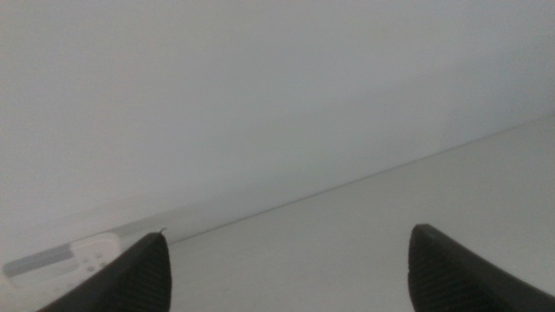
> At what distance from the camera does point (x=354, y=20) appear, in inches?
About 20.6 in
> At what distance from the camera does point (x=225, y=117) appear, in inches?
About 21.3 in
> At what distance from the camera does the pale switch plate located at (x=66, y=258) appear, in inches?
About 18.1 in
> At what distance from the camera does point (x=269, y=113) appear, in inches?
About 22.2 in
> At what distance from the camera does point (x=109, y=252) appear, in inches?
About 18.6 in
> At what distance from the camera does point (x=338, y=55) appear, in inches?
About 21.5 in
